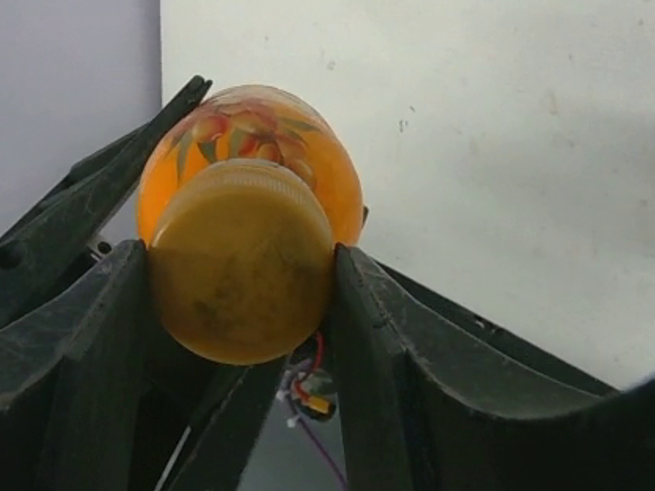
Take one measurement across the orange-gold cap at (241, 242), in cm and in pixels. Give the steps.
Physical size ≈ 4.3 cm
Endpoints: (241, 159), (241, 364)
Apparent size = 364 − 159 = 205 px
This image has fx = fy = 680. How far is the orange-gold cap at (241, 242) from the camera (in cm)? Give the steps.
Depth = focal length × physical size / apparent size = 680 × 4.3 / 205 = 14.3 cm
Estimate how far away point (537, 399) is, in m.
0.064
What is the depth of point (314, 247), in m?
0.137
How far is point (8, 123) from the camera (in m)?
0.703
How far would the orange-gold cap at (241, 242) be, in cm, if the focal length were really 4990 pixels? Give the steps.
Depth = focal length × physical size / apparent size = 4990 × 4.3 / 205 = 104.7 cm
